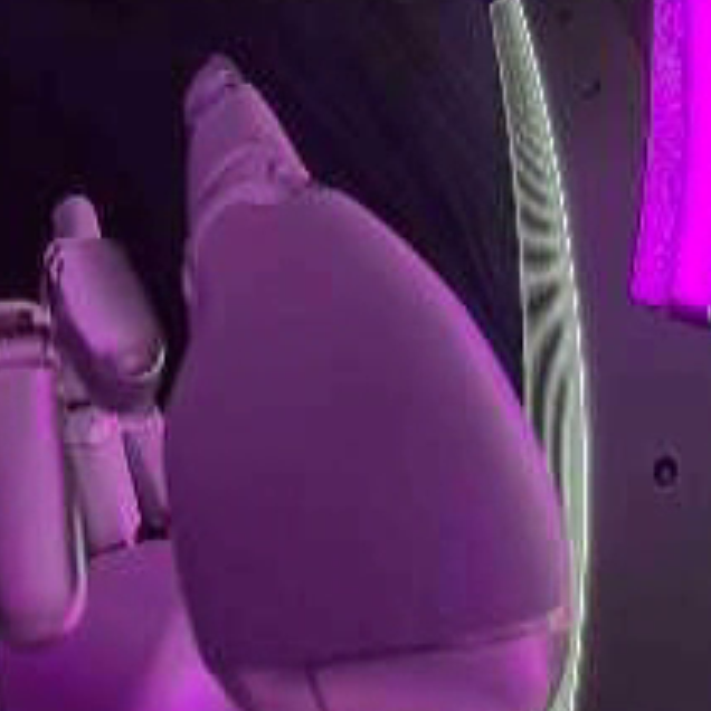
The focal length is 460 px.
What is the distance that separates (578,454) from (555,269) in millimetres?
528

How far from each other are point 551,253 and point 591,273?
0.176 meters

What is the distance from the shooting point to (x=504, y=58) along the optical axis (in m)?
2.153

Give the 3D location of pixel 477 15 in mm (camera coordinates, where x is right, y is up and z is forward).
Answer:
(745, 1404, 2184)

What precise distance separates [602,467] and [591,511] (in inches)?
3.92

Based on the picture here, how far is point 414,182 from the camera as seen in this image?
4.192ft

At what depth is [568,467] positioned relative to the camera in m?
1.313

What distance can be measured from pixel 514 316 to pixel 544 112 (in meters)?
0.821

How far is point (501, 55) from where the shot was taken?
217.6cm

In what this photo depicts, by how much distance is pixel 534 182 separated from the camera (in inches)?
69.16

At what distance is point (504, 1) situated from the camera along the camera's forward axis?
2.318m

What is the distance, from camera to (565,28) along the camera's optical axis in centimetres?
188.3

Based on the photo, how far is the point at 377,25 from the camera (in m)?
1.371

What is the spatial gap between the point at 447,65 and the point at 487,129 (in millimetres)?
269

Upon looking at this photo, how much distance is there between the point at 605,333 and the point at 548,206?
19.48 inches

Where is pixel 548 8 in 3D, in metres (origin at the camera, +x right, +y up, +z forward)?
(1.081, 1.333, 2.018)

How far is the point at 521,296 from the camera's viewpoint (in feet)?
5.325

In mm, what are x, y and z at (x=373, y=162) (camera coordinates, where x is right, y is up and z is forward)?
(60, 399, 1163)
